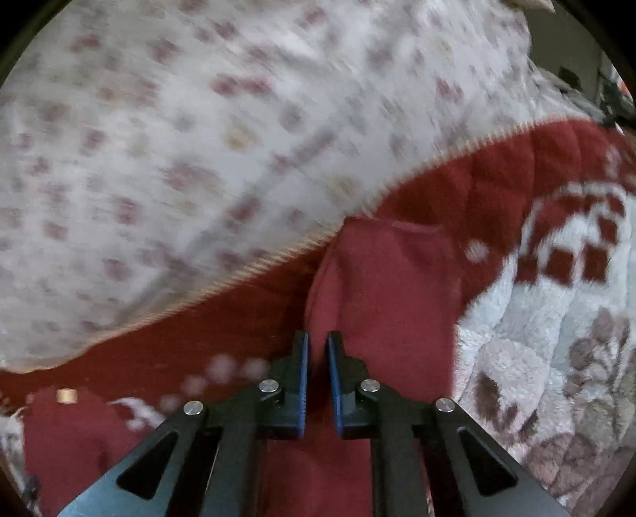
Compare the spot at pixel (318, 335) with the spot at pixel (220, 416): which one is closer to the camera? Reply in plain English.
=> Depth-wise, of the spot at pixel (318, 335) and the spot at pixel (220, 416), the nearer is the spot at pixel (220, 416).
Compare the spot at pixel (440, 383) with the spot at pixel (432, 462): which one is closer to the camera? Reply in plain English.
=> Depth-wise, of the spot at pixel (440, 383) and the spot at pixel (432, 462), the nearer is the spot at pixel (432, 462).
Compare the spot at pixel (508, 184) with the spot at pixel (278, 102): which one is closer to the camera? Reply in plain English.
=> Depth-wise, of the spot at pixel (508, 184) and the spot at pixel (278, 102), the nearer is the spot at pixel (508, 184).
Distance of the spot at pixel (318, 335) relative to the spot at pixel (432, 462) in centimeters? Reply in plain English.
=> The real-world distance between the spot at pixel (432, 462) and the spot at pixel (318, 335) is approximately 8.1 centimeters.
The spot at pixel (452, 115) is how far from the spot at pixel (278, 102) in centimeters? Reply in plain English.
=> The distance of the spot at pixel (278, 102) from the spot at pixel (452, 115) is about 17.5 centimeters.
